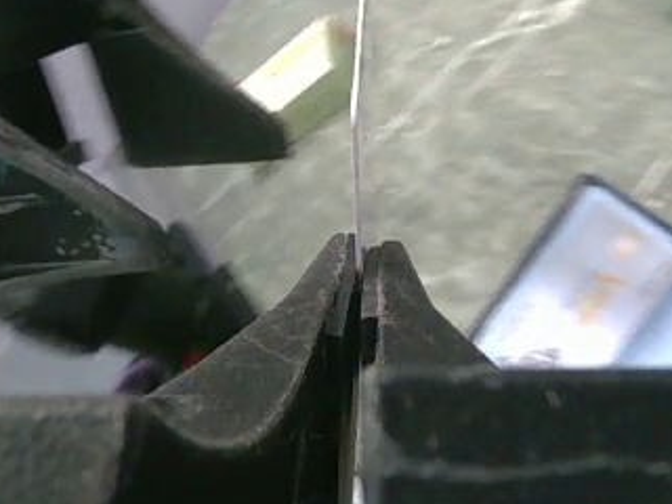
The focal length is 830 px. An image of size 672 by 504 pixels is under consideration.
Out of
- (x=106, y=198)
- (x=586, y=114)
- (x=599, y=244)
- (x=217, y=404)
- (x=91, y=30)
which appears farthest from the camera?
(x=586, y=114)

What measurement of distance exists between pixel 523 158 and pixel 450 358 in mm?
350

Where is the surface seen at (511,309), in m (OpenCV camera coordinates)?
(0.082, 0.027, 0.387)

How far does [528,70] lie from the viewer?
1.450ft

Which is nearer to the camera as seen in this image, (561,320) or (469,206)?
(561,320)

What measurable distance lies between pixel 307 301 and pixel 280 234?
0.456 metres

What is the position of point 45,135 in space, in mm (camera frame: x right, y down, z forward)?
(-100, -41, 289)

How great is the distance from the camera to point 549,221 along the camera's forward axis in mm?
391

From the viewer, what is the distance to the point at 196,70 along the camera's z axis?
0.301m

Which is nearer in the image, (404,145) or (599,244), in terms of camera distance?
(599,244)

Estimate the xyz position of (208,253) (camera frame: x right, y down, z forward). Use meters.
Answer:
(-0.093, -0.001, 0.624)

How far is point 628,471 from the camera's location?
32mm

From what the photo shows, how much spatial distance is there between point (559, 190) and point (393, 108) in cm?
15.4

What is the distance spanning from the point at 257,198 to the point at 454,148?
0.186m

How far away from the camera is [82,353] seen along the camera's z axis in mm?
539

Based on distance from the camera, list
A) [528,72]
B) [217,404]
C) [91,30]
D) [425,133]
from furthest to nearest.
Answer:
[425,133], [528,72], [91,30], [217,404]

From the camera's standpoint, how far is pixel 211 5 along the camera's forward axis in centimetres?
77.4

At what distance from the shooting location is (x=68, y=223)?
0.231 meters

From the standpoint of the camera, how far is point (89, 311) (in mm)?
517

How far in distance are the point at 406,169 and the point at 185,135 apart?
0.661 feet

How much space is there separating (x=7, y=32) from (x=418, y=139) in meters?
0.269

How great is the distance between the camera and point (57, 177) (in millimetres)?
226

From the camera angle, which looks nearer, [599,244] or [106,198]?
[106,198]
